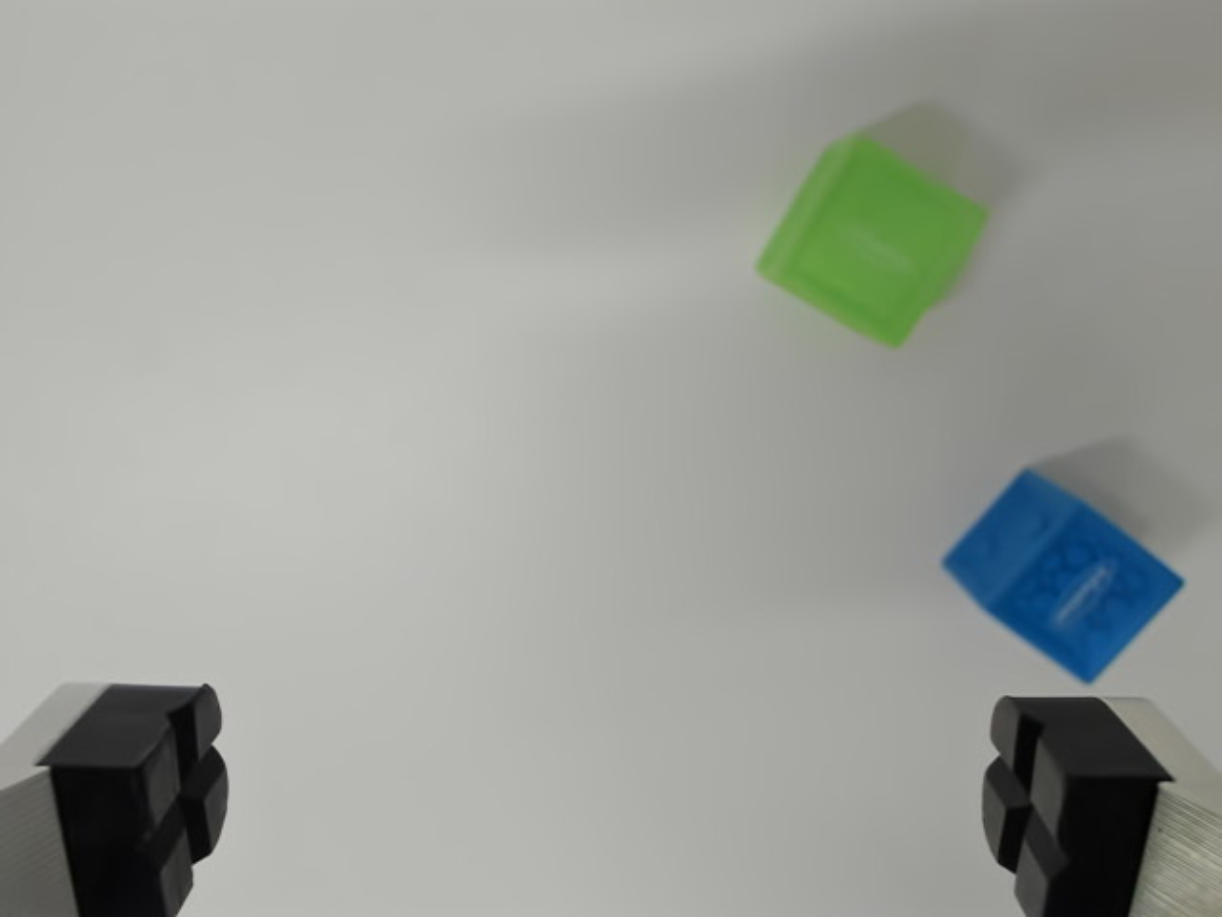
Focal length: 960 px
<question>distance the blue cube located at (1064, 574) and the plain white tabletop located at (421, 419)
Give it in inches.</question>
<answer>approx. 10.3 inches</answer>
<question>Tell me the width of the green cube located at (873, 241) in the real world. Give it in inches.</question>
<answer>approx. 2.7 inches</answer>
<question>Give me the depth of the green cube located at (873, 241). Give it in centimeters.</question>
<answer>approx. 34.1 centimeters</answer>
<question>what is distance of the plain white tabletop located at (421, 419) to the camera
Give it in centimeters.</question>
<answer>approx. 40.9 centimeters</answer>
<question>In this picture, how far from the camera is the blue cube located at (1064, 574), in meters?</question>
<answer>approx. 0.366 meters</answer>
